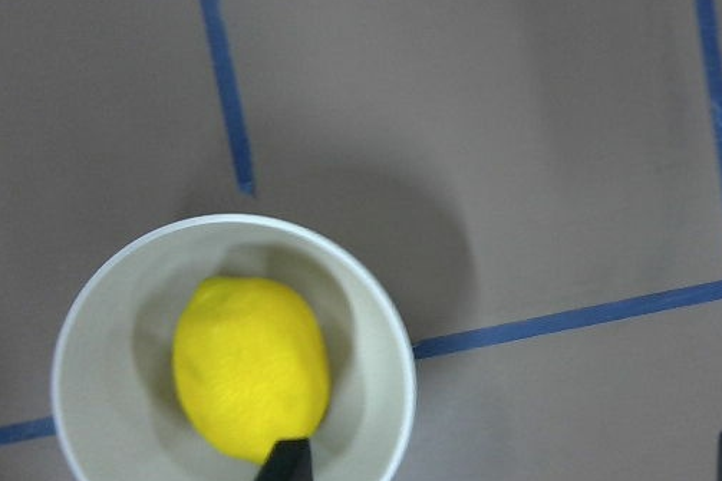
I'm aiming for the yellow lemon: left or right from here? left
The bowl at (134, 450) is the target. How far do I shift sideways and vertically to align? left: 16.2 centimeters / down: 6.8 centimeters
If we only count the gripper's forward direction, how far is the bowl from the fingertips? roughly 13.8 centimeters
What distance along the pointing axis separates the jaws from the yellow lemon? roughly 12.7 centimeters
